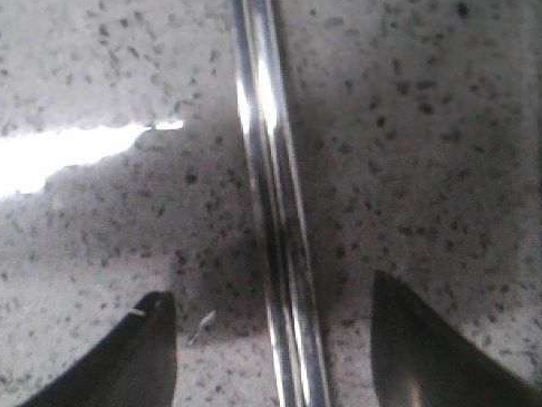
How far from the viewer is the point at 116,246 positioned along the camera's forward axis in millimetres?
125

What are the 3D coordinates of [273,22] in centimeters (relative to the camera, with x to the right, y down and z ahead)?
(0.1, -3.7, 11.0)

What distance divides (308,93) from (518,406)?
70 mm

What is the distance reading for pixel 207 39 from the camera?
0.364 ft

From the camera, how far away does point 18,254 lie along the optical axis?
0.410ft

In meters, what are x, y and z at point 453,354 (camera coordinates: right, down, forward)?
(0.028, 0.023, 0.086)

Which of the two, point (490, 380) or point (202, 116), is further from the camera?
point (202, 116)

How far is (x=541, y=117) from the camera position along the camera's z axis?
12.0 centimetres

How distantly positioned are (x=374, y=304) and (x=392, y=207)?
0.024m

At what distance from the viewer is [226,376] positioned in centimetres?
13.9

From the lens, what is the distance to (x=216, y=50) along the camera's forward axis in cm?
11.2

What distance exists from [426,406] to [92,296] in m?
0.078

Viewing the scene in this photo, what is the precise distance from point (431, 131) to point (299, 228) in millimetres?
36

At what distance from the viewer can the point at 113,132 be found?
11.6 centimetres

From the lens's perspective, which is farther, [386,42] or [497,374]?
[386,42]

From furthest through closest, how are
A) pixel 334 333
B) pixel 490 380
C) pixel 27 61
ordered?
pixel 334 333 > pixel 27 61 > pixel 490 380

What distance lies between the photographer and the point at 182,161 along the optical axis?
0.119m

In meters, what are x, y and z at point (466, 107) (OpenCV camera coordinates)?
(0.042, -0.021, 0.118)

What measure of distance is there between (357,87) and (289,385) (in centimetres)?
7.5

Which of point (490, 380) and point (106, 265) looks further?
point (106, 265)

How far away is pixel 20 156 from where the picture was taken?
11.7 centimetres

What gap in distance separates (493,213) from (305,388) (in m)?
0.063

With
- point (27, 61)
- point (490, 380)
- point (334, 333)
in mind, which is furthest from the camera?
point (334, 333)
